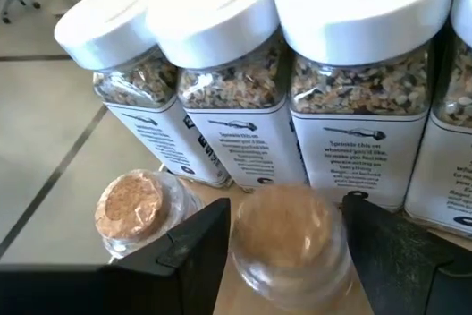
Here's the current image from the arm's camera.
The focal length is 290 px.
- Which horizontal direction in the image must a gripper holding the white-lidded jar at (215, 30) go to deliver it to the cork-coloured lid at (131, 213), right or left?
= left
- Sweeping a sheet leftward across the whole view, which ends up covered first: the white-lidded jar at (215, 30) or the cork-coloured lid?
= the white-lidded jar
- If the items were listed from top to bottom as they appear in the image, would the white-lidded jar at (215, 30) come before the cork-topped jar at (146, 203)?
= yes
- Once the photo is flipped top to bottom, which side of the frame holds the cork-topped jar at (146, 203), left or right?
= left
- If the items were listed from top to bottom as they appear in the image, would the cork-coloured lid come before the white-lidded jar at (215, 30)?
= no
